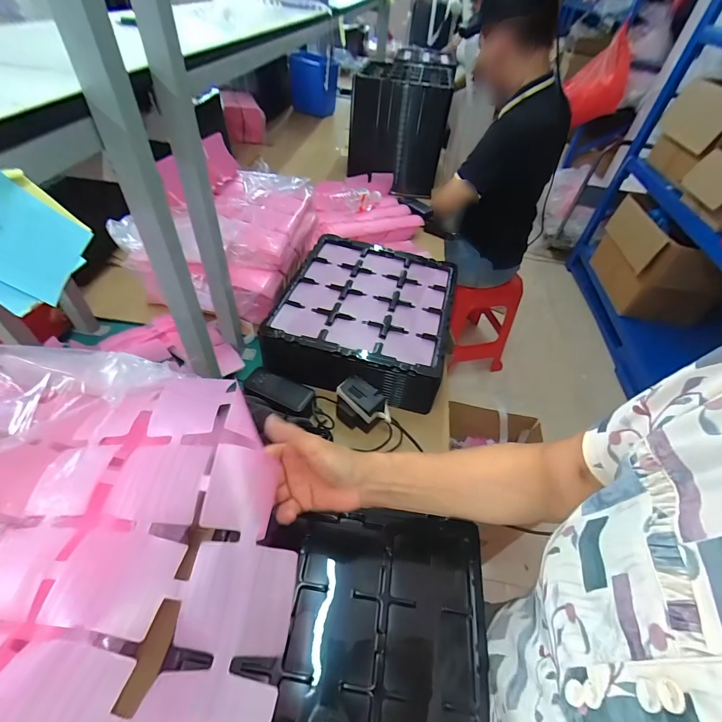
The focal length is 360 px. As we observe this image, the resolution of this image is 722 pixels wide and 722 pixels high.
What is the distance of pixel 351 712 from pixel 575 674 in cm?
35.4

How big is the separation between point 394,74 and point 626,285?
1352 millimetres

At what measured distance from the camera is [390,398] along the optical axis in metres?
0.674

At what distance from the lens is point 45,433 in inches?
16.90

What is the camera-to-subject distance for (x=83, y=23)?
0.963 ft

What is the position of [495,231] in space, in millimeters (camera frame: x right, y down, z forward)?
(476, -458, 1280)

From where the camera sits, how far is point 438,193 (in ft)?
3.629

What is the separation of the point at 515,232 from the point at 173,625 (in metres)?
1.410

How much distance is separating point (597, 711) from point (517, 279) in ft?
4.472

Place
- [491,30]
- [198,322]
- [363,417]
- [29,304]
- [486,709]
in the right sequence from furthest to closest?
[491,30] → [363,417] → [198,322] → [486,709] → [29,304]

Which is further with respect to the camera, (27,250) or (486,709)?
(486,709)

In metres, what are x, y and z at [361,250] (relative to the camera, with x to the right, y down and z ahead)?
(0.002, -0.257, 0.844)

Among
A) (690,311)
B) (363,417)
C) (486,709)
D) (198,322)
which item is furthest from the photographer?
(690,311)

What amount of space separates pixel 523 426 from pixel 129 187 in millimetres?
1015

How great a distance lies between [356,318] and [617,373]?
157.1 cm

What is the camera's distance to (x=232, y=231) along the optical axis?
2.294ft

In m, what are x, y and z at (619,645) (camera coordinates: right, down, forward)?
(0.144, 0.159, 0.202)

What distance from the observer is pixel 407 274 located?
80.5 centimetres

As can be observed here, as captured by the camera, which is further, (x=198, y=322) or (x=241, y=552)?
(x=198, y=322)

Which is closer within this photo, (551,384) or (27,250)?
(27,250)

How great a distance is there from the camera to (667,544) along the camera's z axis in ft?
0.659

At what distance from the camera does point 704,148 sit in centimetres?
133.9

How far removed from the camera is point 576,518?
0.927ft
